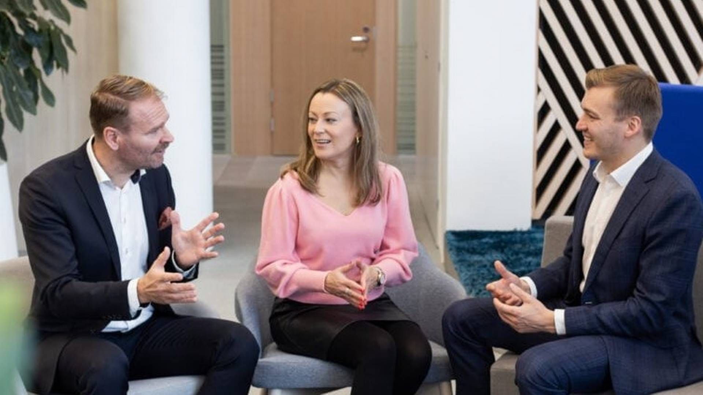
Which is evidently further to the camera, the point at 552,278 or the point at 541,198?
the point at 541,198

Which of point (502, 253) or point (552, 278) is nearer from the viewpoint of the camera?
point (552, 278)

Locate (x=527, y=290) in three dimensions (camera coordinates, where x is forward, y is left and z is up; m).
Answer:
(3.08, -0.53, -0.28)

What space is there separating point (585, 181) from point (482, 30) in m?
3.43

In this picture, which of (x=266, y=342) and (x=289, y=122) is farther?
(x=289, y=122)

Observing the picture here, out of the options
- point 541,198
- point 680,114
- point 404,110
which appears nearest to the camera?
point 680,114

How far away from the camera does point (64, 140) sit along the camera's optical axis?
6840 millimetres

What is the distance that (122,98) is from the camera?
9.50 ft

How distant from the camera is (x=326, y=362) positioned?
3043 millimetres

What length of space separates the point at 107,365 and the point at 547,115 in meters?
4.84

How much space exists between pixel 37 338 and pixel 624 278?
1.62 meters

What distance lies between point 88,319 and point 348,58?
863cm

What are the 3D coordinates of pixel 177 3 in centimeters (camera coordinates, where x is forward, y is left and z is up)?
(636, 108, 120)

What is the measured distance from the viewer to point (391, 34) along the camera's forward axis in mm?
10977

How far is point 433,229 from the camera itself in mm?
7355

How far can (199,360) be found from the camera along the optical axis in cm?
290

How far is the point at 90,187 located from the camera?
2.85 m

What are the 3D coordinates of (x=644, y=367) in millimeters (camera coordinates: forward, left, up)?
(2725, -777, -450)

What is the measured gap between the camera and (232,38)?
1116 centimetres

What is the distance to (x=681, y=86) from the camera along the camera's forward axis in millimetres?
4816

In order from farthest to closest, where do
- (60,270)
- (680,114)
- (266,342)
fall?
(680,114)
(266,342)
(60,270)

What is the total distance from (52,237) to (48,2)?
3.28m

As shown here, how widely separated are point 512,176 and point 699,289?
3.57 m
